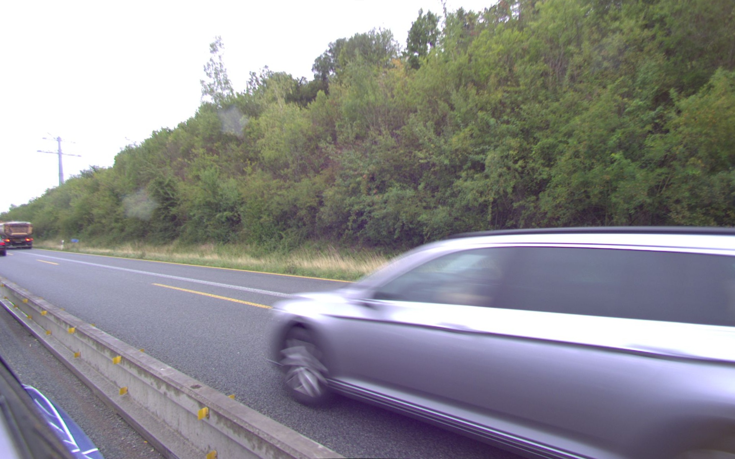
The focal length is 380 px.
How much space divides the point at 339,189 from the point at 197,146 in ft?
88.9

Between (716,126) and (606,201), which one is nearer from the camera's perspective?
(716,126)

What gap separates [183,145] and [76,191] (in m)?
27.1

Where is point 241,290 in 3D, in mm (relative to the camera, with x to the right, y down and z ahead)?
(-3161, 1587, 10031)

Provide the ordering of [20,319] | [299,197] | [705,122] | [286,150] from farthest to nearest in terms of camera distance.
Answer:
1. [286,150]
2. [299,197]
3. [705,122]
4. [20,319]

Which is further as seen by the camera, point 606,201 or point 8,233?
point 8,233

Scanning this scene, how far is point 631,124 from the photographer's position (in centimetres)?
1045

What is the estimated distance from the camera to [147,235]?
1275 inches

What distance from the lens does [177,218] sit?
29031 mm

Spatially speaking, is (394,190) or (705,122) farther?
(394,190)

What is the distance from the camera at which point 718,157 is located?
8942mm

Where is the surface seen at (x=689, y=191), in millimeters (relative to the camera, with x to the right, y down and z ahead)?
(7422, -815, 8654)

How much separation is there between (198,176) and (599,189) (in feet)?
88.8

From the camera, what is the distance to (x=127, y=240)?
114ft

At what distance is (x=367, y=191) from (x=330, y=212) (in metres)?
1.82

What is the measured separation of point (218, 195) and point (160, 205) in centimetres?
788

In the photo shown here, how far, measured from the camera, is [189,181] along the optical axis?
31755 mm

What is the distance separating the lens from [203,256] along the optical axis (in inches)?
840

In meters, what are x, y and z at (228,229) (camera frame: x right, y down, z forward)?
(-8.37, 0.09, 24.03)

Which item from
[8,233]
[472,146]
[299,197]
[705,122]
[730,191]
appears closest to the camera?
[730,191]

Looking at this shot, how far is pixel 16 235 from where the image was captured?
41385 mm

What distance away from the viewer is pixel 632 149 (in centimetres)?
1037

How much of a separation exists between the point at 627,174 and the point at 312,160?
17118 millimetres
